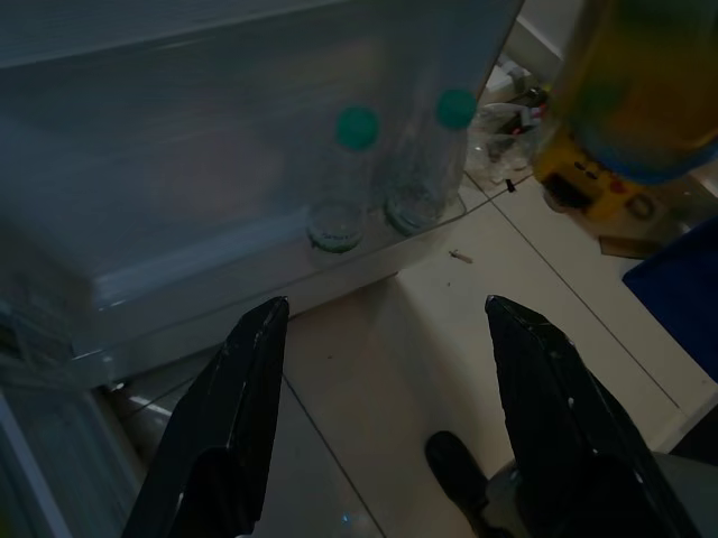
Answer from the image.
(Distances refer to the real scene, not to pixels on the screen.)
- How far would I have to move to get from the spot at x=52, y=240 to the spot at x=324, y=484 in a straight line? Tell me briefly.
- Roughly 19.5 inches in a straight line.
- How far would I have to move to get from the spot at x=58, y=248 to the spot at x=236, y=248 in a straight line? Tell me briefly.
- Roughly 5.8 inches in a straight line.
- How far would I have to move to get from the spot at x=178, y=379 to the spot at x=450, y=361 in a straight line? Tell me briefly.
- Roughly 17.0 inches in a straight line.
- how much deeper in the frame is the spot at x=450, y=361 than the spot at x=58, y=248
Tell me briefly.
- Around 16.1 inches, I think.
